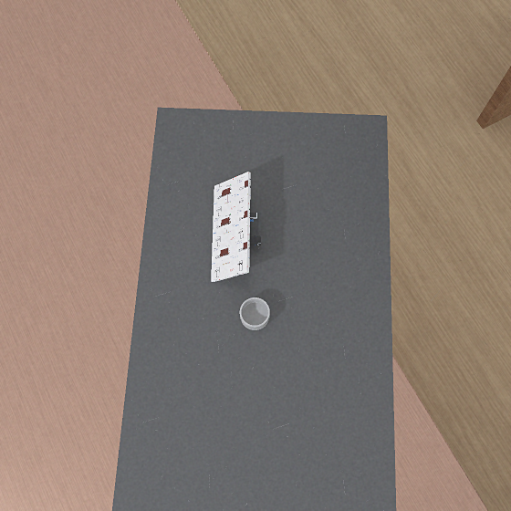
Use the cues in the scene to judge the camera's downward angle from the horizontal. 71 degrees
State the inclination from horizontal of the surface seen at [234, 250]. 43 degrees
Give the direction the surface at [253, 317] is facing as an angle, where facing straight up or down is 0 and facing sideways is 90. 0 degrees
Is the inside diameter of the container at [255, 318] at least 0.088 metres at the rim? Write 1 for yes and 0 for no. 0
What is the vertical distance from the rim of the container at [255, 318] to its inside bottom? 0.022 metres
